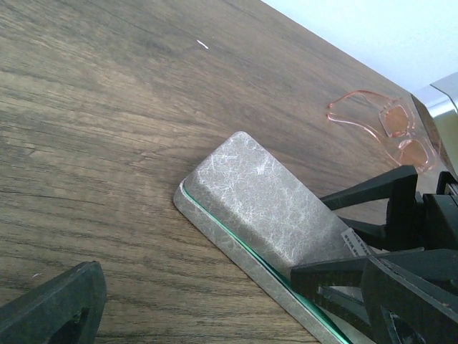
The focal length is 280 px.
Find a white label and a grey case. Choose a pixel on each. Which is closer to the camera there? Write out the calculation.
White label: pixel (358, 247), depth ≈ 19.6 cm
Grey case: pixel (242, 198), depth ≈ 16.6 cm
Comparison: 16.6 < 19.6
Closer: grey case
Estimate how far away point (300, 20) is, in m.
0.56
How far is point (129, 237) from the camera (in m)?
0.16
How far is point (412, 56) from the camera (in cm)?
63.9
